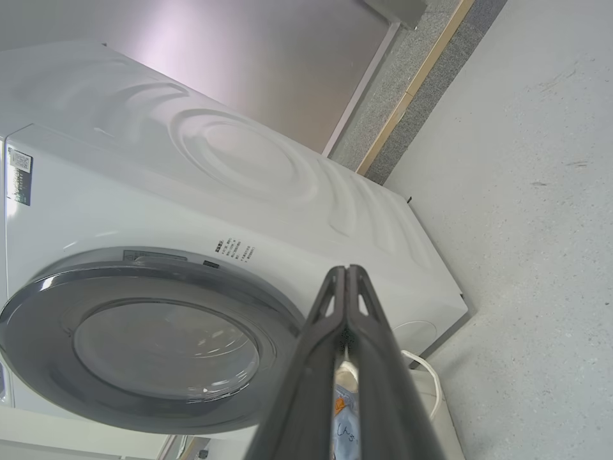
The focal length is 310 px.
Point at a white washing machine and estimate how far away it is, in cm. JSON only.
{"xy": [152, 225], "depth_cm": 39.9}
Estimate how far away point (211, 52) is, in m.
1.141
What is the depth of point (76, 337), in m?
0.486
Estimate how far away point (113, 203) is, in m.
0.375
